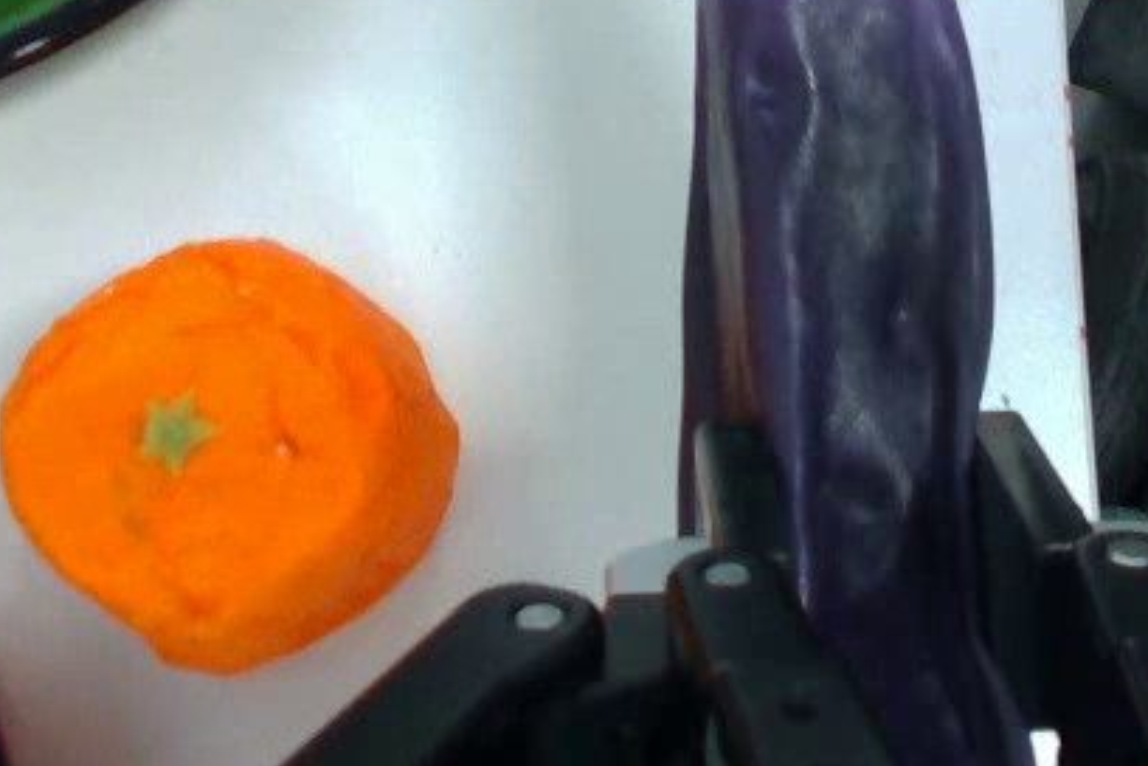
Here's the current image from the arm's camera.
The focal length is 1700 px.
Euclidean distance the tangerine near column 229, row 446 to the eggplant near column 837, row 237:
8.7 centimetres
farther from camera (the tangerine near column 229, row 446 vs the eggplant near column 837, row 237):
the tangerine
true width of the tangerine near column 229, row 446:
6.1 centimetres
